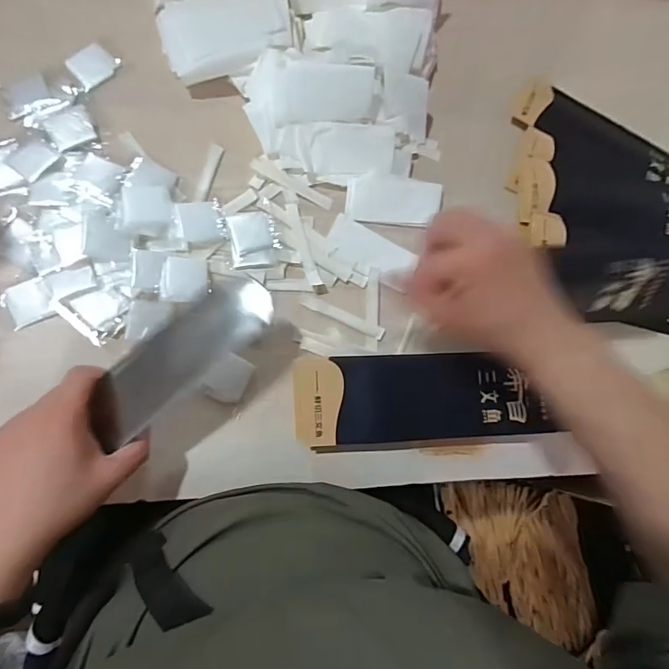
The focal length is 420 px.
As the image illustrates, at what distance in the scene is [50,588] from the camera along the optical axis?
0.381 m

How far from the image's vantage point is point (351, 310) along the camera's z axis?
0.430m

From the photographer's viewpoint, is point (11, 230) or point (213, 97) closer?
point (11, 230)

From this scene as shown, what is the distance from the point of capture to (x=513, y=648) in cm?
22.5

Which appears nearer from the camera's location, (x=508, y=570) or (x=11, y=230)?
(x=11, y=230)

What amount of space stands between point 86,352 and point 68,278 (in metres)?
0.070

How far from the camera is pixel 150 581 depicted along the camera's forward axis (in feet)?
0.966

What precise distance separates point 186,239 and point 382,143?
0.219 m

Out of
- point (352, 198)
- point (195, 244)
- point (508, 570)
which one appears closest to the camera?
point (195, 244)

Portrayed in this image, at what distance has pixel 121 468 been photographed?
0.313m

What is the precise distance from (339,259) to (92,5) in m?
0.373

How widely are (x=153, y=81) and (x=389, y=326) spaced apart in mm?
349

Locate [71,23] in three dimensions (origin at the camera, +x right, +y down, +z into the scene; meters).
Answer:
(-0.281, -0.331, 0.421)

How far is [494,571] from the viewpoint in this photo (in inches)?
33.78

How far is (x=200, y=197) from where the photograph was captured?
414mm

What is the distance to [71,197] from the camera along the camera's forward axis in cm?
37.3

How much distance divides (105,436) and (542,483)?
0.727 metres

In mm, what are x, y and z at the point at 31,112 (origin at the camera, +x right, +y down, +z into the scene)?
(-297, -218, 384)

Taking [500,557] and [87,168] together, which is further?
[500,557]

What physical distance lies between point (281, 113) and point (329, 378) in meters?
0.256

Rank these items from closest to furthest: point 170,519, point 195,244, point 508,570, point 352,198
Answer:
point 170,519
point 195,244
point 352,198
point 508,570

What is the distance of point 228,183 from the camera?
0.418 m

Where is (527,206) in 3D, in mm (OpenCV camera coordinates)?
(195, -133, 452)
